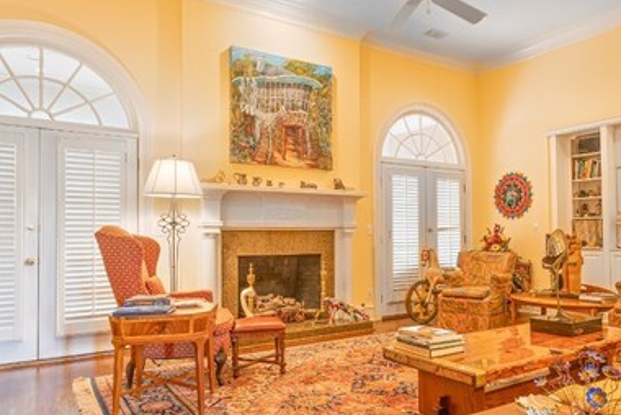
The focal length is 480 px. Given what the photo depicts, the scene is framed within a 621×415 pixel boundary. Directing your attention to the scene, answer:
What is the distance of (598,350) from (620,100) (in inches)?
165

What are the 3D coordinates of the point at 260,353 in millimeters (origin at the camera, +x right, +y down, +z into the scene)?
(-452, 1403, 4659)

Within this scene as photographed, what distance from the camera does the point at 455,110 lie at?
291 inches

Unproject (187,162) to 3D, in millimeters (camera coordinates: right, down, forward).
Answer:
(-1153, -423, 4849)

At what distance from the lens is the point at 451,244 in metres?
7.24

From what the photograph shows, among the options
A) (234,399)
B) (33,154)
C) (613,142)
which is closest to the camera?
(234,399)

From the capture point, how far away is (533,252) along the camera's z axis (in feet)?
21.7

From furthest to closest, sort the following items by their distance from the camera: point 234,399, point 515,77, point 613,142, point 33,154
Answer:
1. point 515,77
2. point 613,142
3. point 33,154
4. point 234,399

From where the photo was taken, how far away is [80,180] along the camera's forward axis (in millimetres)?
4918

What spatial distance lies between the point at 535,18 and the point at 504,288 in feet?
11.4

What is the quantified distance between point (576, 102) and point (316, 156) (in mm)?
3586

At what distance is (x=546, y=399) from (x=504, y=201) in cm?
602

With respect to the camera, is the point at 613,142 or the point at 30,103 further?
the point at 613,142

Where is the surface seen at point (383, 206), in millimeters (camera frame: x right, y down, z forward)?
(1034, -4, 6627)

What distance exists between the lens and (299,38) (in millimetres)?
6019

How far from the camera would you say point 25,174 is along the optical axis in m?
4.71

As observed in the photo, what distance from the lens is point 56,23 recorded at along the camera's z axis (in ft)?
16.2

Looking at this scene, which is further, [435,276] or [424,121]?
[424,121]

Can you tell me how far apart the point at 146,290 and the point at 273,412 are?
142 centimetres

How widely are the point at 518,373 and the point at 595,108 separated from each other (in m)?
4.85

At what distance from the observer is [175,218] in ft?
17.1

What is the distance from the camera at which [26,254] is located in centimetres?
468

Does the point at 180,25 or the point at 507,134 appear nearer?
the point at 180,25
